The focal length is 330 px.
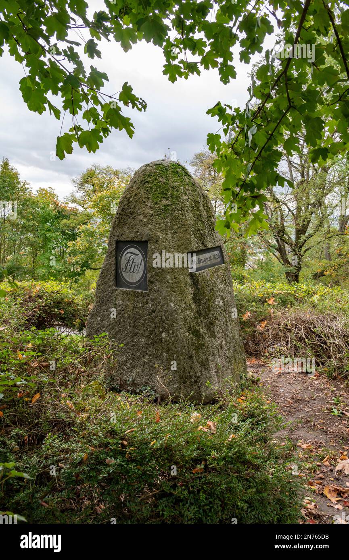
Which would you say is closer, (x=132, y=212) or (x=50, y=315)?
(x=132, y=212)

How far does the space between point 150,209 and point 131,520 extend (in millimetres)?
3379

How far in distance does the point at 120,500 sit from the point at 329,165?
13.1 meters

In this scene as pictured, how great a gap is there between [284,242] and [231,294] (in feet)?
37.8

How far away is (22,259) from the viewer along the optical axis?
2136 cm

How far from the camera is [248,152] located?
2.76 m

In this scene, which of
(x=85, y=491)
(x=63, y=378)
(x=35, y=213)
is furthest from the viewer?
(x=35, y=213)

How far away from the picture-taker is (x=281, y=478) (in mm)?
2436

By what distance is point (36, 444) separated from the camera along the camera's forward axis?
7.98ft

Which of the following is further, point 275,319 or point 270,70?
point 275,319

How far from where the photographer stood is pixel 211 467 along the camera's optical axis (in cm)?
238

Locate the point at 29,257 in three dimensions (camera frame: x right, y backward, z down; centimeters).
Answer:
(-978, -2241, -151)

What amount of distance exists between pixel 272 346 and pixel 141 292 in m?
3.58

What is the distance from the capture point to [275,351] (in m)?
6.56

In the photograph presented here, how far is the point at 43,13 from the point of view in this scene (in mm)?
2182

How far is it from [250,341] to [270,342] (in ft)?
1.43

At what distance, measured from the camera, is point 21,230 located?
21.6 meters

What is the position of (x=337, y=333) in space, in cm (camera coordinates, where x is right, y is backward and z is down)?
(291, -591, 96)

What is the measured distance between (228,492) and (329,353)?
428cm

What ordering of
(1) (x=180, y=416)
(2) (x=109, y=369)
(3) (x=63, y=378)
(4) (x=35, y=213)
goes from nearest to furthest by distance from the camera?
(1) (x=180, y=416) → (3) (x=63, y=378) → (2) (x=109, y=369) → (4) (x=35, y=213)

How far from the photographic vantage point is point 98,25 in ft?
7.58

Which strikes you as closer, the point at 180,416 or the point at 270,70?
the point at 270,70

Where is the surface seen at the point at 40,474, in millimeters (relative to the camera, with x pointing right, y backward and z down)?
(-902, -2229, 1310)
